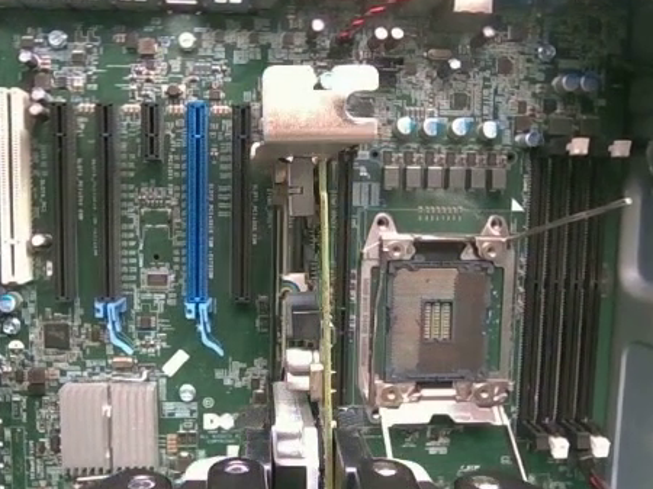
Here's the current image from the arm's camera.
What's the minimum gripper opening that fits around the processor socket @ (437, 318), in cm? 7.8 cm
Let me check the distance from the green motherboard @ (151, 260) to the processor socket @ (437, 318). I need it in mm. 140 mm
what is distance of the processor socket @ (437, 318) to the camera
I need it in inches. 10.9 in
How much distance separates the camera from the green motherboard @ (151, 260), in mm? 269 mm
